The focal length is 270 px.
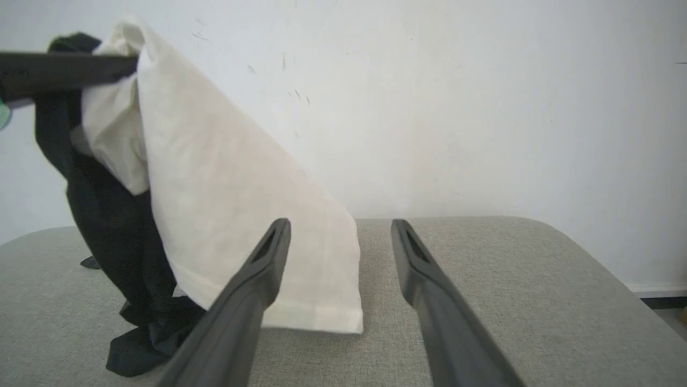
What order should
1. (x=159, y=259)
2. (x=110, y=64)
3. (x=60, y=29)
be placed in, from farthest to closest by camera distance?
(x=60, y=29)
(x=159, y=259)
(x=110, y=64)

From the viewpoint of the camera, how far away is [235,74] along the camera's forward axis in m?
0.49

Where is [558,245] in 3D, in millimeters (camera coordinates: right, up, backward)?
(320, -79, -380)

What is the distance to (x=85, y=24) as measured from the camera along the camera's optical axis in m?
0.47

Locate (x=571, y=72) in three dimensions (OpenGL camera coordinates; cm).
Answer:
(39.3, 20.4, -43.6)

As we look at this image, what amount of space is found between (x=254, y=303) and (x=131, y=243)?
153 millimetres

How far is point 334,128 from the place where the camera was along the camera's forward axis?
51.9 centimetres

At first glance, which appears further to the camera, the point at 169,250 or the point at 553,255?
the point at 553,255

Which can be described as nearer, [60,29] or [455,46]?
[455,46]

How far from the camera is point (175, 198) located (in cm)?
16.9

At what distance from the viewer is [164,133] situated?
0.522ft

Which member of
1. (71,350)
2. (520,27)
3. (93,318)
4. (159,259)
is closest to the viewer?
(159,259)

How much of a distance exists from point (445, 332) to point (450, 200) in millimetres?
546

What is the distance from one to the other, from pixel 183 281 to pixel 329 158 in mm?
399

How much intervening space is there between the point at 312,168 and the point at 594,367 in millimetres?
490

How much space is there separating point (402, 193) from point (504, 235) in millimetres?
213

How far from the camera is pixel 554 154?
19.86 inches

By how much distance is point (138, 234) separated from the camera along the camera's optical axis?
178mm

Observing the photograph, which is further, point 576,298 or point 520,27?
point 520,27

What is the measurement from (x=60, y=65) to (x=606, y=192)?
0.81 m

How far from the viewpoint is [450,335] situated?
61 millimetres

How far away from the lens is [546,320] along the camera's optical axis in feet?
0.84

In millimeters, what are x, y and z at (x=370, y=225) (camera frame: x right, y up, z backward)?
(49, -57, -449)
